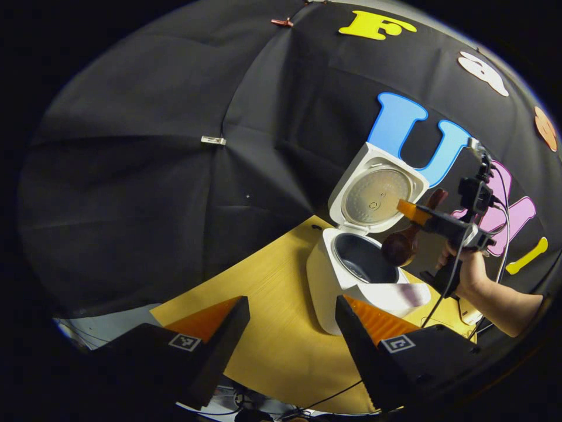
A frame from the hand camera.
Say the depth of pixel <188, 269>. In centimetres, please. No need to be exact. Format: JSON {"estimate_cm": 80}
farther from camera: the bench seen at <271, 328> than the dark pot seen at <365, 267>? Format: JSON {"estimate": false}
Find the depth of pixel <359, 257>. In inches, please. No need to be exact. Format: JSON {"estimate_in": 21}
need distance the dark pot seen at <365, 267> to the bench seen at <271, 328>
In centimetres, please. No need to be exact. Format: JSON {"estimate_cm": 35}
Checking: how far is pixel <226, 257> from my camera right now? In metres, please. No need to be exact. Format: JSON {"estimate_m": 0.93}
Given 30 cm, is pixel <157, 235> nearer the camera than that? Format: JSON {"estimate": false}
